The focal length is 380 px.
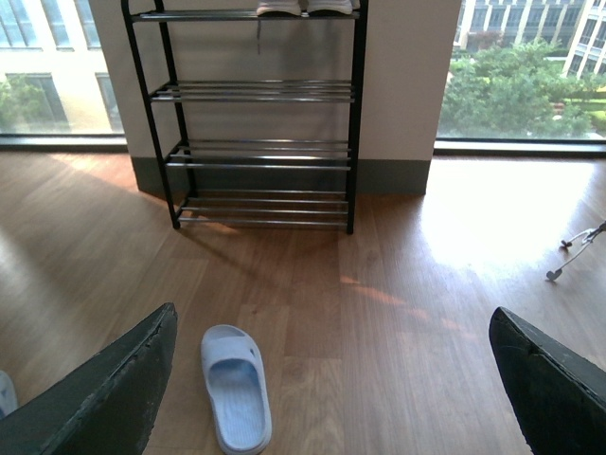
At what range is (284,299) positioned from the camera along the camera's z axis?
83.7 centimetres

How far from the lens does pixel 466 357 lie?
27.65 inches

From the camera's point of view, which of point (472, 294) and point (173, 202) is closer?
point (472, 294)

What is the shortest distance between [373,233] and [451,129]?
736 mm

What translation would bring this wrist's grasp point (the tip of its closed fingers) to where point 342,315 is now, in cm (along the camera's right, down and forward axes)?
(7.4, 15.2, 69.4)

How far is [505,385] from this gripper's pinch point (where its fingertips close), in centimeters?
4.6

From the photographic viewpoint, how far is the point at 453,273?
0.899m

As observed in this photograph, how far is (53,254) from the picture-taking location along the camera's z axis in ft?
3.223

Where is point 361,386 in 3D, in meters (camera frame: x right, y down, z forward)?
(0.102, 0.270, 0.659)

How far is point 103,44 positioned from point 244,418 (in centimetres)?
106.8

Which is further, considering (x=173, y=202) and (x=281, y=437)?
(x=173, y=202)

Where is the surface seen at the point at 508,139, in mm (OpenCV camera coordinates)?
(822, -369, 1496)

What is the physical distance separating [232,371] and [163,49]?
33.87 inches

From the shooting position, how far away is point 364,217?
3.626 ft

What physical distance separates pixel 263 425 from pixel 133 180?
102.5cm

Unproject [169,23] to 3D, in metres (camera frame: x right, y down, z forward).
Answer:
(-0.350, -0.544, 0.974)

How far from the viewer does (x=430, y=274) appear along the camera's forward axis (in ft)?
2.941

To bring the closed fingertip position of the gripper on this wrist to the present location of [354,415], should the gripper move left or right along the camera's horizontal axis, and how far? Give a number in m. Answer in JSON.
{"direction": "right", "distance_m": 0.076}

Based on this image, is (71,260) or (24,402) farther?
(71,260)

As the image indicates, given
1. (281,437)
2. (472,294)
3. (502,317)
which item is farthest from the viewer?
(472,294)

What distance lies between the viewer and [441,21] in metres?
0.934

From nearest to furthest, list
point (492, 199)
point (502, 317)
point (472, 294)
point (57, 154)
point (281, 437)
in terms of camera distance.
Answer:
point (502, 317) < point (281, 437) < point (472, 294) < point (492, 199) < point (57, 154)

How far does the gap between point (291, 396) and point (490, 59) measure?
134.8 cm

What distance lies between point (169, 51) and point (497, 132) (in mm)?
1230

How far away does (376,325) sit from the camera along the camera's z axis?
76.9 centimetres

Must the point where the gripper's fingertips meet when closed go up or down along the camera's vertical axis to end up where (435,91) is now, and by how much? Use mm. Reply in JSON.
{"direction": "up", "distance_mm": 410}

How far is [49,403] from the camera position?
6.4cm
